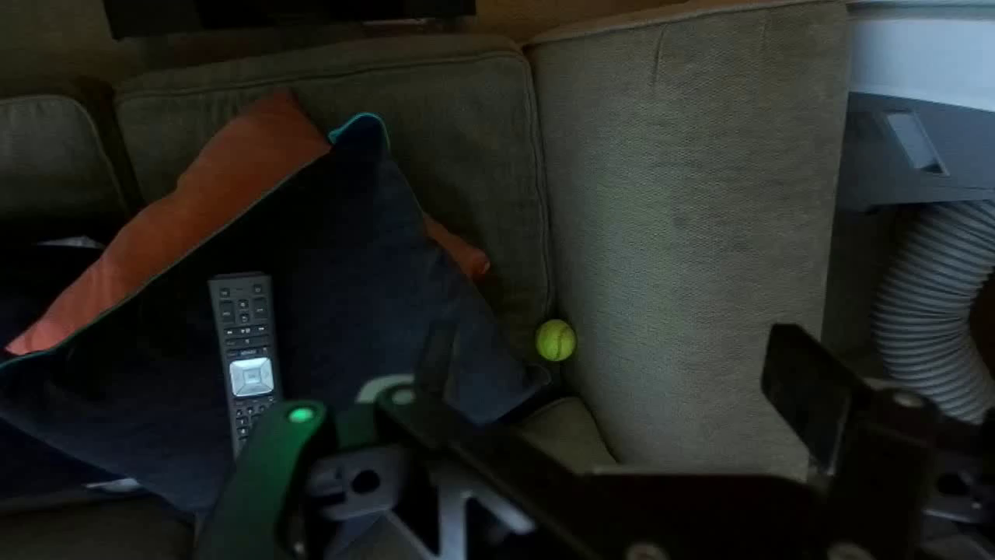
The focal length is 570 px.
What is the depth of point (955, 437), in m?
0.112
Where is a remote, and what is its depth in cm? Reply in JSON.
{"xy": [247, 342], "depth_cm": 50.1}
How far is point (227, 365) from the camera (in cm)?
50.0
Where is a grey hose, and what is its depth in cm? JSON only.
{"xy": [933, 311], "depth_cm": 84.1}
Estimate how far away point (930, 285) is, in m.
0.831
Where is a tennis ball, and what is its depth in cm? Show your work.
Location: (556, 340)
Edge pixels: (555, 319), (555, 362)
Size in pixels = 362 - 319 = 43 px
Real size: about 6.5 cm
Depth = focal length * real size / size in pixels = 570 * 6.5 / 43 = 86.2 cm
